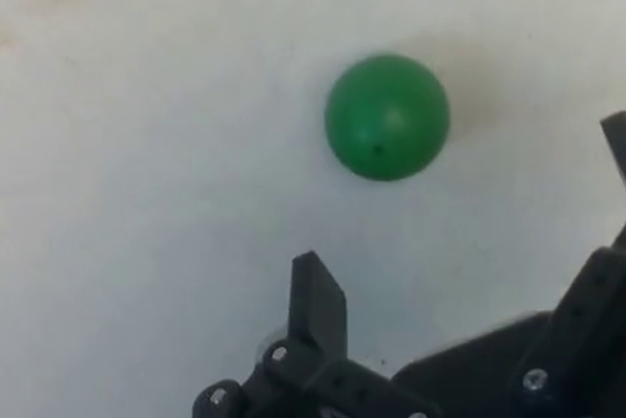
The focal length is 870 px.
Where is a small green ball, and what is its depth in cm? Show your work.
Pixel: (386, 117)
Endpoints: (387, 53), (387, 180)
Apparent size = 180 - 53 = 127 px
Actual size ≈ 4.1 cm
Depth = focal length * actual size / apparent size = 870 * 4.1 / 127 = 28.1 cm
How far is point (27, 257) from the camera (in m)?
0.378
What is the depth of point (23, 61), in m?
0.325
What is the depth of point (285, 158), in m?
0.341
